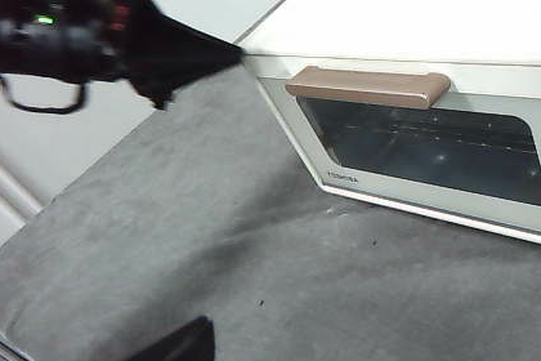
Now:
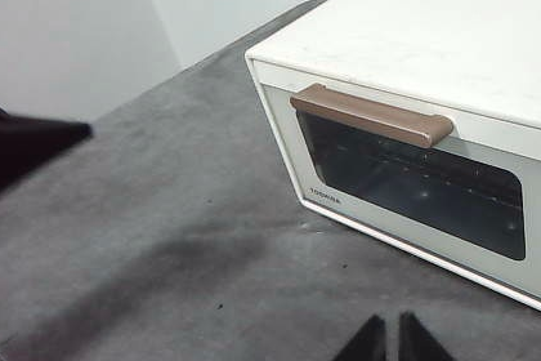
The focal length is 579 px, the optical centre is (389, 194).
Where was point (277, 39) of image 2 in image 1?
[264, 29]
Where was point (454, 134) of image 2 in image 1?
[452, 89]
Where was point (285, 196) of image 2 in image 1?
[305, 185]
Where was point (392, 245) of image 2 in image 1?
[417, 214]
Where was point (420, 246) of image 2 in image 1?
[445, 210]
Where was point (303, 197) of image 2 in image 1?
[322, 183]
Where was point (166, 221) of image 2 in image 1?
[197, 230]
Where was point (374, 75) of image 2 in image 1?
[362, 46]
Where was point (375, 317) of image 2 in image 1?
[412, 287]
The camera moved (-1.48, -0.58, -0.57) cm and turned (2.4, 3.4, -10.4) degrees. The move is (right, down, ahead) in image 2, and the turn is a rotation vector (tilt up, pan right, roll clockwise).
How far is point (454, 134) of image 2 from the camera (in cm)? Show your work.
Match in image 1: (452, 89)
Lens distortion: small
With the camera's turn undone = (452, 89) rotated by (-2.4, -3.4, 10.4) degrees = (433, 124)
Parallax in x = 433 - 454 = -21 px
Pixels from centre = 433 - 389 = 44 px
Depth = (focal length * move right - pixels from centre * move ahead) / parallax = (579 * (-1.48) - 44 * (-0.57)) / (-21) = (-856.92 - (-25.08)) / (-21) = -831.84 / (-21) = 39.6 cm
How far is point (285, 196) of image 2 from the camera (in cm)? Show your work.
Match in image 1: (305, 185)
Lens distortion: small
With the camera's turn undone = (305, 185) rotated by (-2.4, -3.4, 10.4) degrees = (271, 191)
Parallax in x = 271 - 285 = -14 px
Pixels from centre = 271 - 389 = -118 px
Depth = (focal length * move right - pixels from centre * move ahead) / parallax = (579 * (-1.48) - (-118) * (-0.57)) / (-14) = (-856.92 - 67.26) / (-14) = -924.18 / (-14) = 66.0 cm
